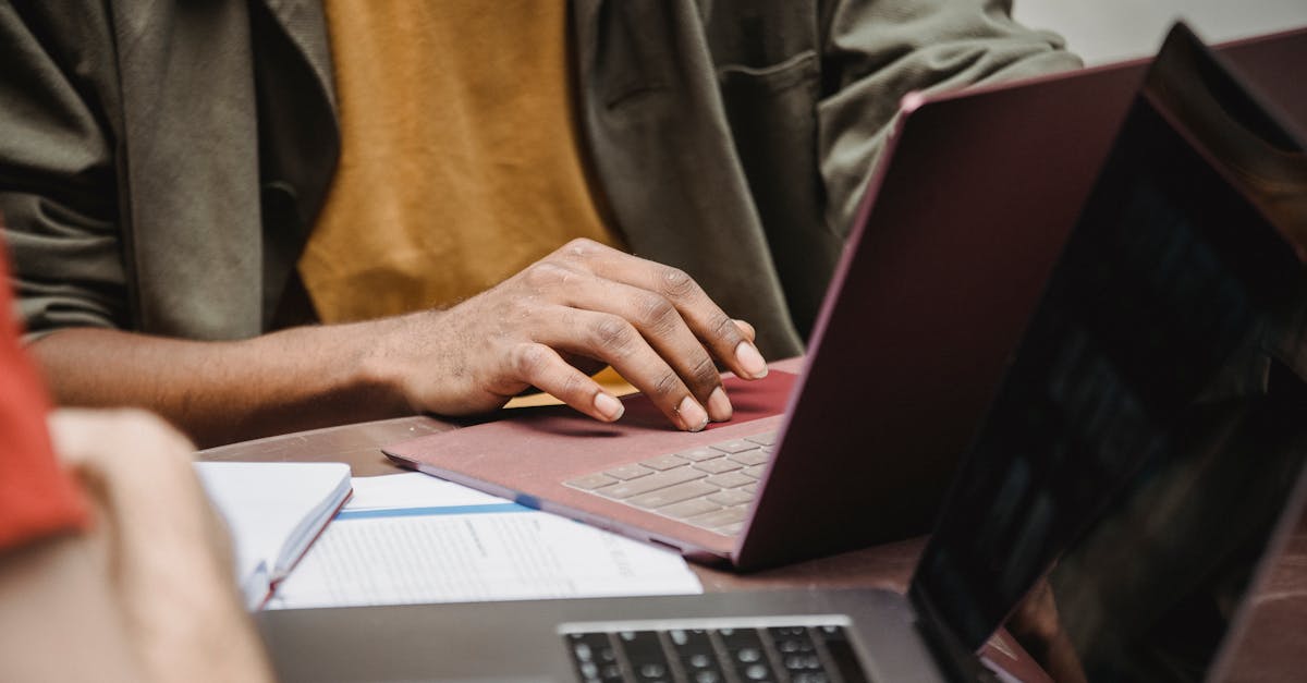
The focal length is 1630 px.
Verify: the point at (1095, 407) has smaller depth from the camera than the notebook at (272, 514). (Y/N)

Y

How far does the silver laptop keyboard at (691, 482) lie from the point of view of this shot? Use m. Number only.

0.893

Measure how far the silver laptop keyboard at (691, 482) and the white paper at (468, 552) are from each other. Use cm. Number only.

13.7

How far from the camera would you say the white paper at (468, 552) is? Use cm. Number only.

82.2

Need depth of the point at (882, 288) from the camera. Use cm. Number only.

71.8

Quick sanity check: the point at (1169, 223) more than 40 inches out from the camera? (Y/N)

N

